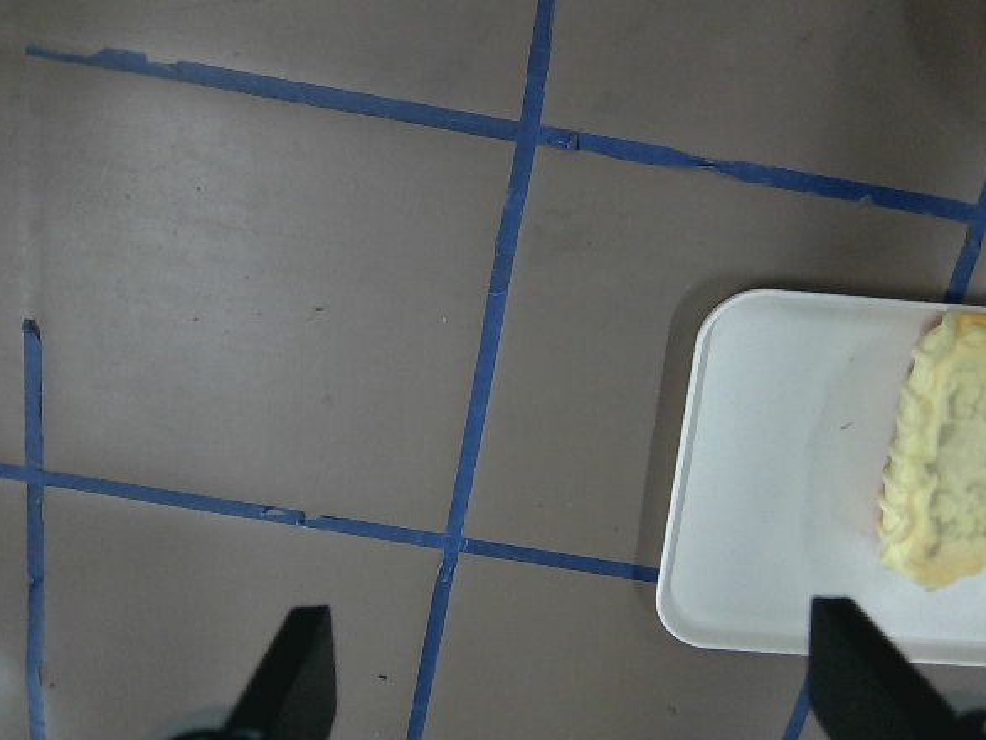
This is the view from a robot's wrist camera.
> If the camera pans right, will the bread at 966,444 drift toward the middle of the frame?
yes
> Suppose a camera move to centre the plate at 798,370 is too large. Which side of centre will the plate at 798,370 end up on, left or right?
left
